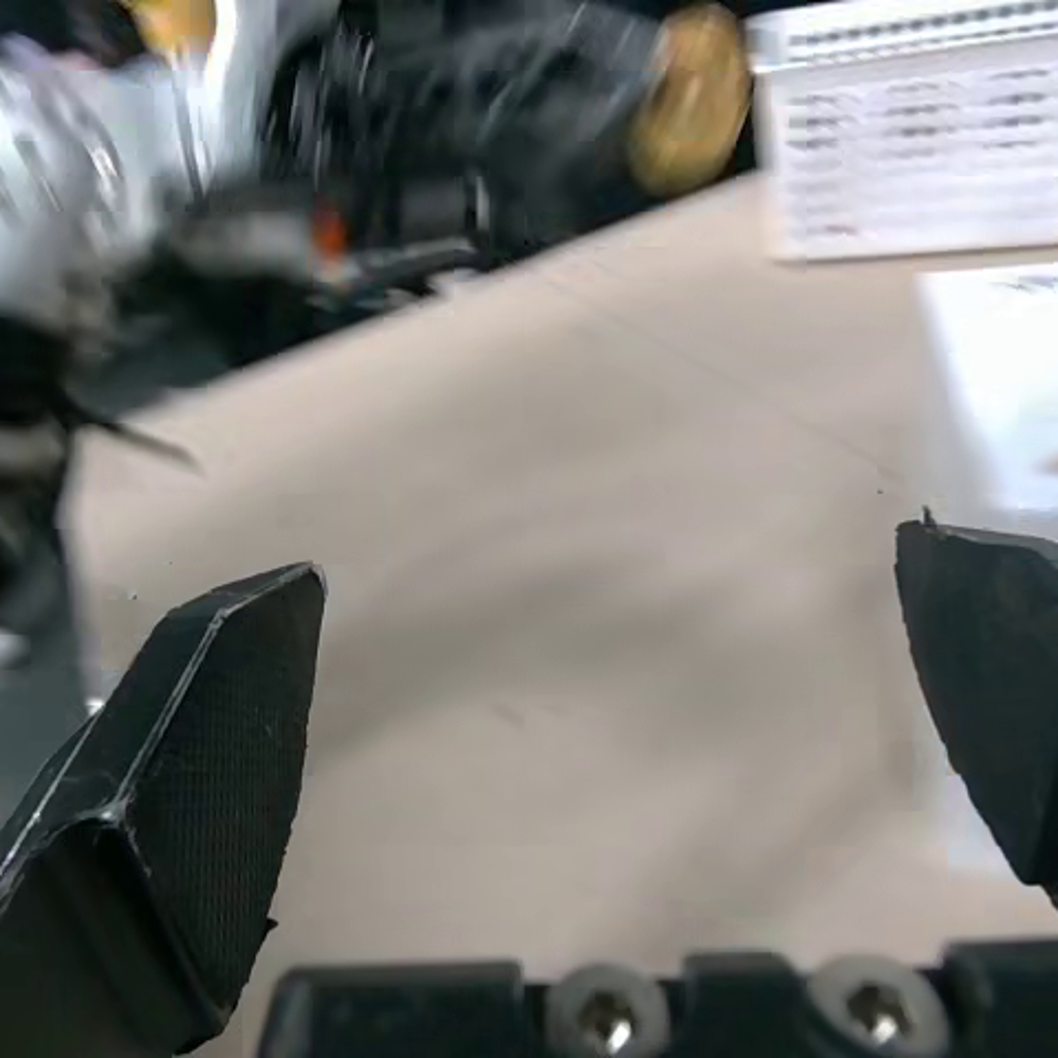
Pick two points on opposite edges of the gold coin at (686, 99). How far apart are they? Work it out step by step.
True size ~ 1.9 cm
Edges: (655, 90), (744, 117)
Size in pixels = sqrt((744 - 655)**2 + (117 - 90)**2) = 93 px
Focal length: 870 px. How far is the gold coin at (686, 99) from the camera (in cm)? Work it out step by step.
Depth = focal length * true size / size in pixels = 870 * 1.9 / 93 = 17.8 cm
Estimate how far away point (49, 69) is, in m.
0.225
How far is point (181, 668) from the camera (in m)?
0.070
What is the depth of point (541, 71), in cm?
17.7
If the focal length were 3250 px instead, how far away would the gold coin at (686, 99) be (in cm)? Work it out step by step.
Depth = focal length * true size / size in pixels = 3250 * 1.9 / 93 = 66.4 cm
